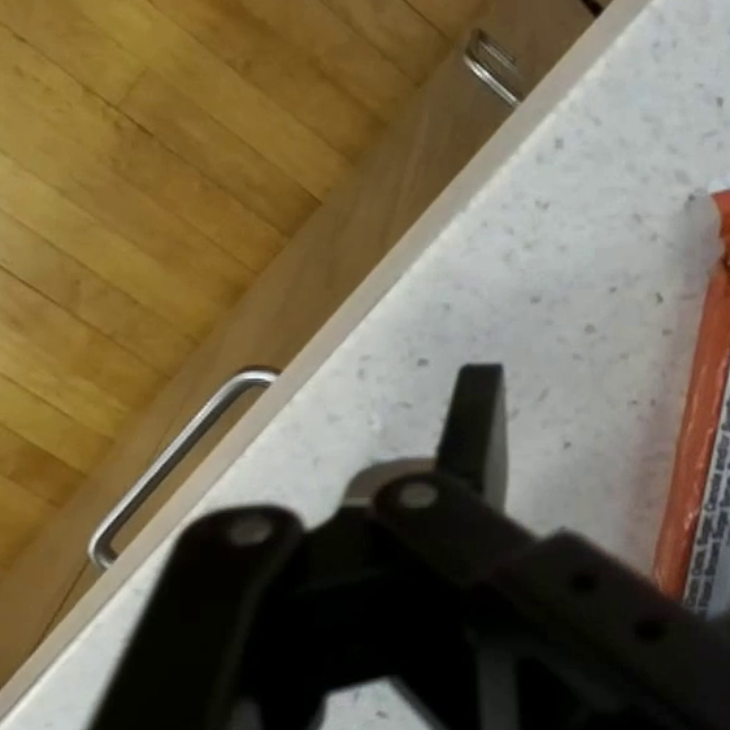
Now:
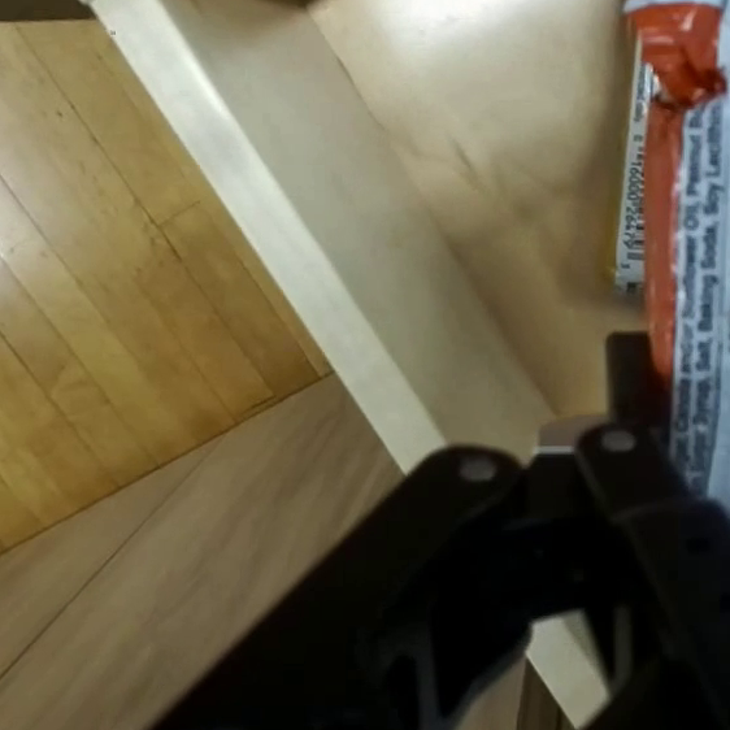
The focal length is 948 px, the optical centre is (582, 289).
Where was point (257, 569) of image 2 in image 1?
[337, 264]
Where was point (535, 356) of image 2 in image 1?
out of view
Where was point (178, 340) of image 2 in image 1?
[179, 217]
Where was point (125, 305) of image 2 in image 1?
[115, 200]
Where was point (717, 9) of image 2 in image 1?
moved
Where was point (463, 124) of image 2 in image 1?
out of view
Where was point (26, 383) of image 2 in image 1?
[50, 311]
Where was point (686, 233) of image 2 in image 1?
moved
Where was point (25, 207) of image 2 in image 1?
out of view
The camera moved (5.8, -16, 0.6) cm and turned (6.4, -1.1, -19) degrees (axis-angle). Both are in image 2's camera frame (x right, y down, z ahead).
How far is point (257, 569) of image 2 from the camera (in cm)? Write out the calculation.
Match in image 1: (337, 264)
Lens distortion: small
Without the rotation = (337, 264) rotated by (-6.4, 1.1, 19) degrees = (360, 293)
Shift in y = 293 − 569 = -276 px
Pixels from centre = 293 − 289 = 4 px
Depth = (focal length × move down − pixels from centre × move ahead) / shift = (948 × (-16) − 4 × 0.6) / (-276) = (-15168 − 2.4) / (-276) = -15170.4 / (-276) = 55.0 cm
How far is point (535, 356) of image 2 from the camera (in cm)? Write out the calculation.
Match in image 1: out of view, so can't triangulate
Estimated depth ≈ 30.2 cm
